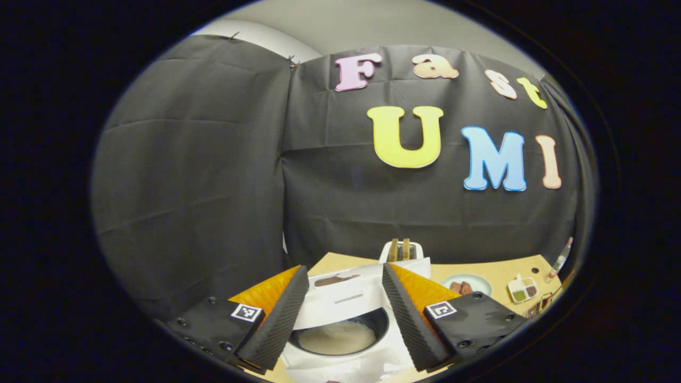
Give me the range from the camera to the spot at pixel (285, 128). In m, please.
Around 1.009 m
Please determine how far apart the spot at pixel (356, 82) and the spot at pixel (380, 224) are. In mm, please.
Around 903 mm
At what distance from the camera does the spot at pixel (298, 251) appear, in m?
Around 1.007 m
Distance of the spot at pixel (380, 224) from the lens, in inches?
Around 30.3 in
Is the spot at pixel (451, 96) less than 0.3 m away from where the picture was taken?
No
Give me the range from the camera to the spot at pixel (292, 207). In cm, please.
Around 98.7 cm
